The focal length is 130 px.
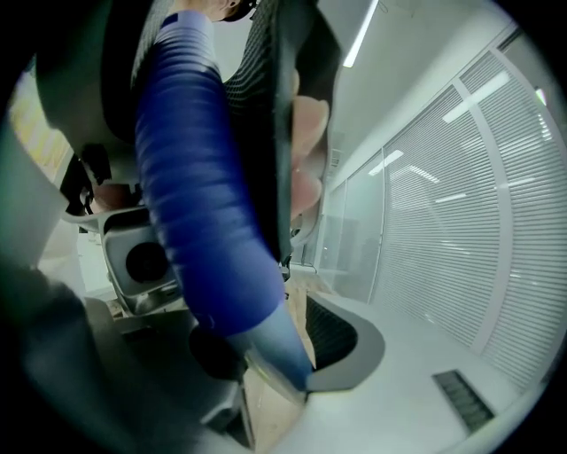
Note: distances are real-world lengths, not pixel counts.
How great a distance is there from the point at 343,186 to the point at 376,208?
1.500 meters

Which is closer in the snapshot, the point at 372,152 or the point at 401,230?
the point at 401,230

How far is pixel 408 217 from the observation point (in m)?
1.117

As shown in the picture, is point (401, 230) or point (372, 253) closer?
point (401, 230)

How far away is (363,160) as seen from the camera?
6.924 ft

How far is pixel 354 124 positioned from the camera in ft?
7.850

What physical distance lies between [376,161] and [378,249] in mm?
1344

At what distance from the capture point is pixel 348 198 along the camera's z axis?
2685 millimetres

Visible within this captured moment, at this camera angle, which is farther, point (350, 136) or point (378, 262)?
point (350, 136)

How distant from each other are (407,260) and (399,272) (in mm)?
171

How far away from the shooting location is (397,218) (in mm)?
1294

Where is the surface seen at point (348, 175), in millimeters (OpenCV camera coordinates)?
(1435, -1184, 2753)

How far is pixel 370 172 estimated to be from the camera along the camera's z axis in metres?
1.903

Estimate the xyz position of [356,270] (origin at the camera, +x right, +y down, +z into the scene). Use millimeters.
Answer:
(1177, 719, 1999)

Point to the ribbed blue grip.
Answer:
(199, 195)

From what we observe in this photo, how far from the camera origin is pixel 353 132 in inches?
98.20

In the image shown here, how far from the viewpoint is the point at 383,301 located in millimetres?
1265

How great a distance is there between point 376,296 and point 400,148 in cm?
189.1
